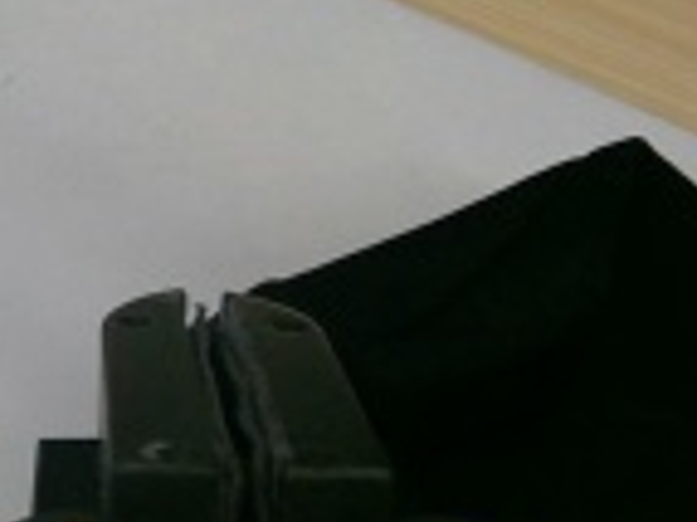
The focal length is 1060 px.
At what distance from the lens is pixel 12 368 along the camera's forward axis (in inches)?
6.24

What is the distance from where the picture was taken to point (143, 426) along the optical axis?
0.267 ft

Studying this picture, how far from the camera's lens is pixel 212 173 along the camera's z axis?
0.19m

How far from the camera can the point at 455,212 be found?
183mm

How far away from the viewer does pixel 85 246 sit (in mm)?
174

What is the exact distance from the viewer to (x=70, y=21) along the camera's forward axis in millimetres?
208

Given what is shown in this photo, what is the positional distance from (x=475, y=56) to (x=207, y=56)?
2.01 inches

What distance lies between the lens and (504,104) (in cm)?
20.8

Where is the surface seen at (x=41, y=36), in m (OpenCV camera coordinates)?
(-0.060, -0.045, 0.204)

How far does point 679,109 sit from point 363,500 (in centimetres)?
18.7

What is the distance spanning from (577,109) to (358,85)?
4.0 cm

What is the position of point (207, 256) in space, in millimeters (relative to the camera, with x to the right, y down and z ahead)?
(-24, -1, 177)

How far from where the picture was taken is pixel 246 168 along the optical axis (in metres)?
0.19

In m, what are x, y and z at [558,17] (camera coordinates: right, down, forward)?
(0.045, -0.055, 0.259)

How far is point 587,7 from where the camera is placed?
262 mm
